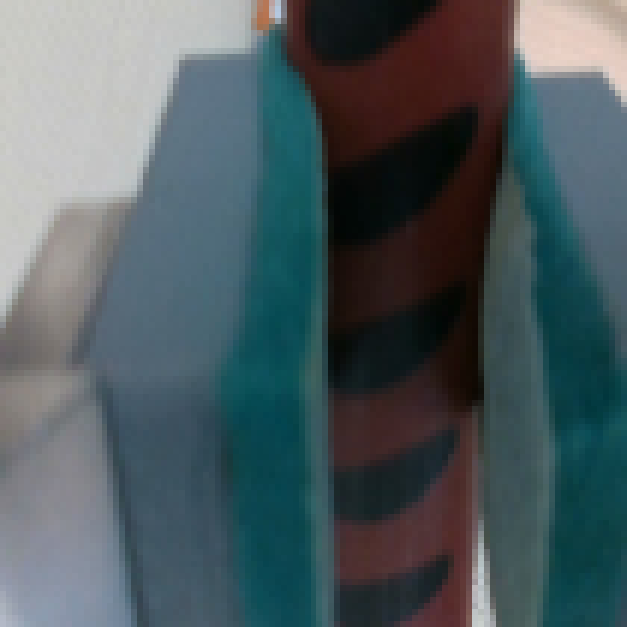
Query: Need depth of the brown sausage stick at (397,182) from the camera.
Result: Depth: 7.3 cm.
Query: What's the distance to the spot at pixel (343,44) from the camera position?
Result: About 7.0 cm.
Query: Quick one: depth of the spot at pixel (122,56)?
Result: The depth is 20.6 cm.
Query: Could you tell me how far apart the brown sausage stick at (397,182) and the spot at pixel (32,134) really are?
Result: It comes to 16.2 cm.
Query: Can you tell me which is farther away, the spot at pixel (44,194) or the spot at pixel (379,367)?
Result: The spot at pixel (44,194) is farther.
